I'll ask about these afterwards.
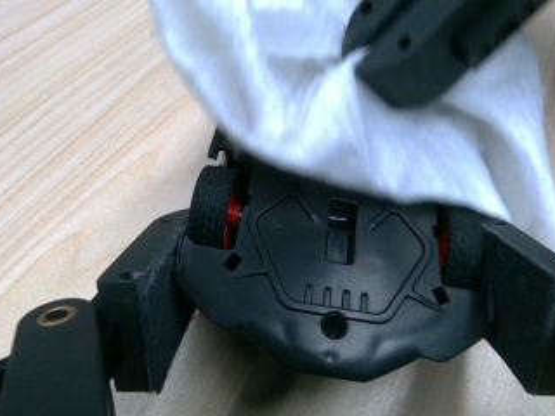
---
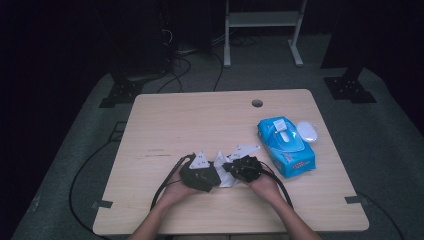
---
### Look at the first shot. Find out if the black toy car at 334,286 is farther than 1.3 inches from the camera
Yes

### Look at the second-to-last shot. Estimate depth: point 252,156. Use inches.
Approximately 3.4 inches

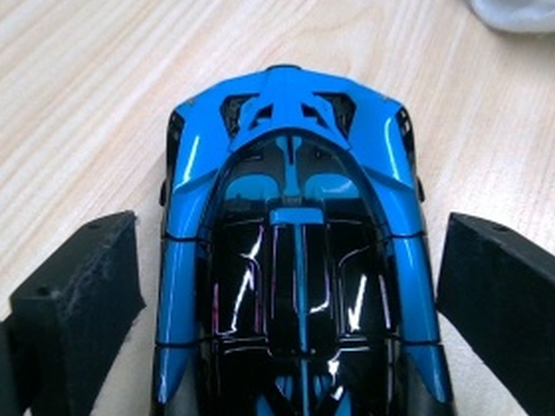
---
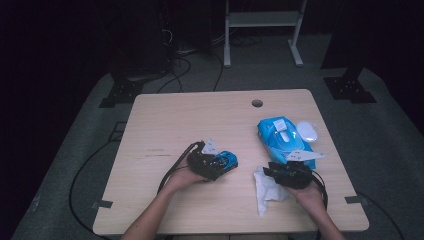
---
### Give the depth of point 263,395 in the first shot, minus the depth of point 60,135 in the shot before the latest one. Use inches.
-1.9 inches

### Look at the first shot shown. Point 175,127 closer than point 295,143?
No

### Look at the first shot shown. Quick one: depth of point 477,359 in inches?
Approximately 3.8 inches

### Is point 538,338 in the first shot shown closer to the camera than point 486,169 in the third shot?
Yes

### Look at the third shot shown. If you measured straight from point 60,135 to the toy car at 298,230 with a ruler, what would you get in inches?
Approximately 4.1 inches

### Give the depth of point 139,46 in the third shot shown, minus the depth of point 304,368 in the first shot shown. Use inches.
3.9 inches

